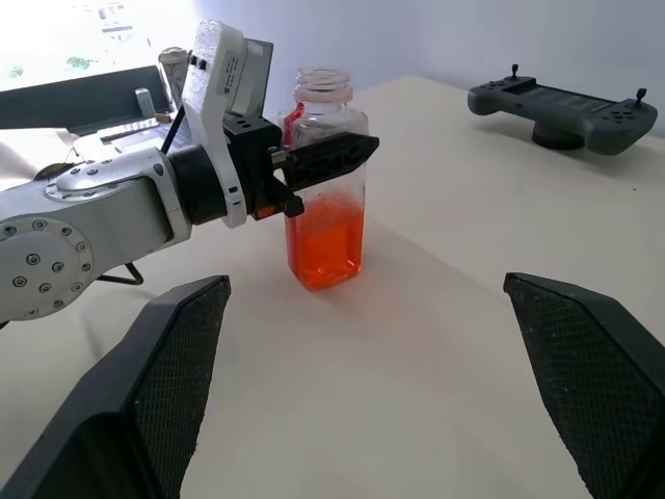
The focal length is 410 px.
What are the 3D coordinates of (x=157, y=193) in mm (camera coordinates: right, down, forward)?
(-101, -32, 244)

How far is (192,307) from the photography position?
7.9 cm

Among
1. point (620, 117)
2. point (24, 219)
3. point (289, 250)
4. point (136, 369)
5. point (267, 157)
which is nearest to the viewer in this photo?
point (136, 369)

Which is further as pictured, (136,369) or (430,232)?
(430,232)

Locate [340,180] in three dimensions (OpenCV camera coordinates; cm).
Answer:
(0.9, -4.9, 29.9)

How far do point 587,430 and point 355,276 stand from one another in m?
0.28

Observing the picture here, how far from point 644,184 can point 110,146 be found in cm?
106.6

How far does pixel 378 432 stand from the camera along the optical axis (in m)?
0.23

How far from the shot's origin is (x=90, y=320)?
326 millimetres

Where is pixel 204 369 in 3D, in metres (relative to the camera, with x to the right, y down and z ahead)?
(-0.025, 0.025, 0.083)

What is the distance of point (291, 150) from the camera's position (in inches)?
10.61

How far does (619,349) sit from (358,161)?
249mm

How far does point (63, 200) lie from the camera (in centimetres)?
22.0

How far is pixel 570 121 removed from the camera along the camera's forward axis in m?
0.46

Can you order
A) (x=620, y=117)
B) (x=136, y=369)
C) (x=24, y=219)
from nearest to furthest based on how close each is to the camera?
(x=136, y=369), (x=24, y=219), (x=620, y=117)

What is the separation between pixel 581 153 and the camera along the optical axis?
0.50 metres

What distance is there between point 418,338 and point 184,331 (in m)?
0.24

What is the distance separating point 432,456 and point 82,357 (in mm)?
249

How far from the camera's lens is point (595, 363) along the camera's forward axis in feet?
0.23

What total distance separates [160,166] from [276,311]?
0.452 feet

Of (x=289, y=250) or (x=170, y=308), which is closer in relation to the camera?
(x=170, y=308)

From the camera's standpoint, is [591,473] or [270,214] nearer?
[591,473]

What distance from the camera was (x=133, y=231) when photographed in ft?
0.79
